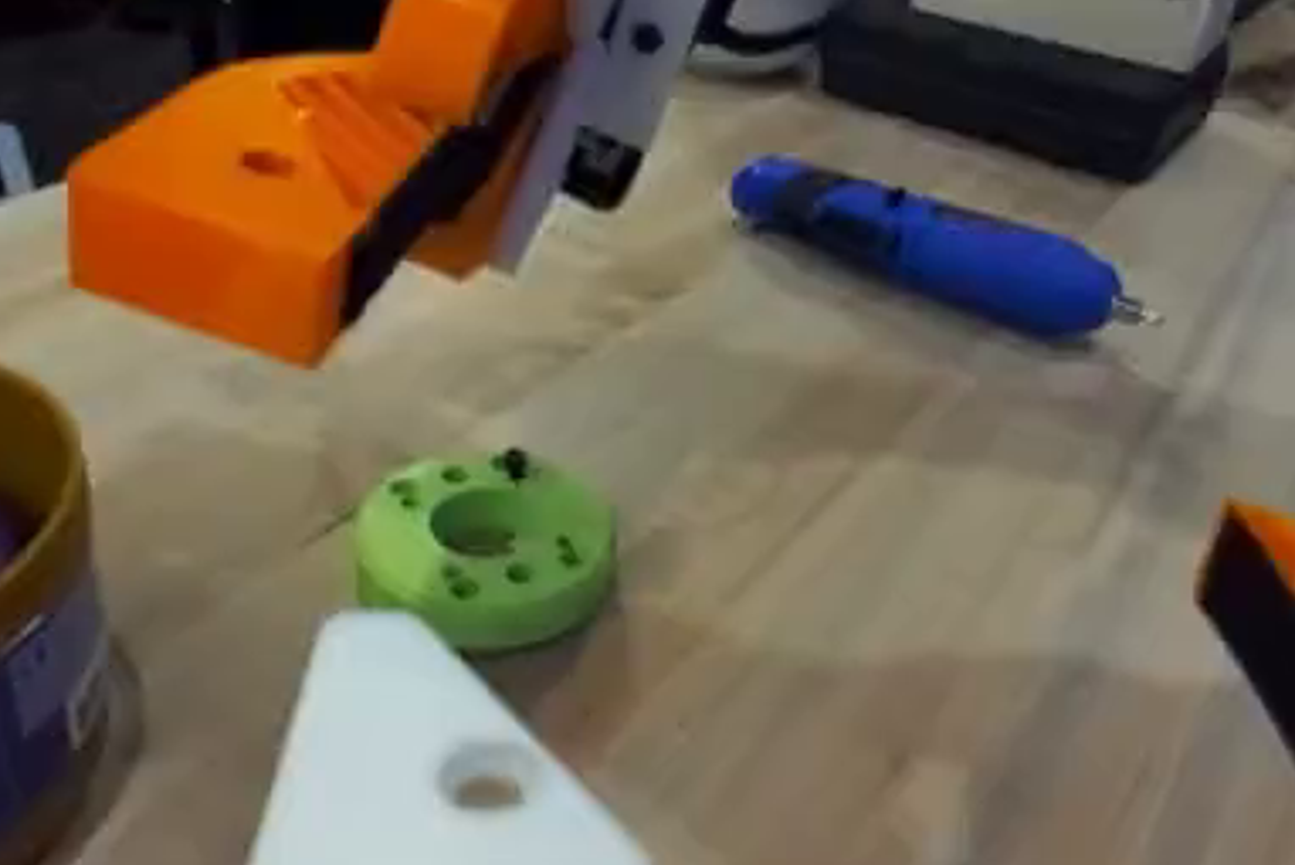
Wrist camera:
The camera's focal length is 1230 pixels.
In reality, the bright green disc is 8.4 cm wide.
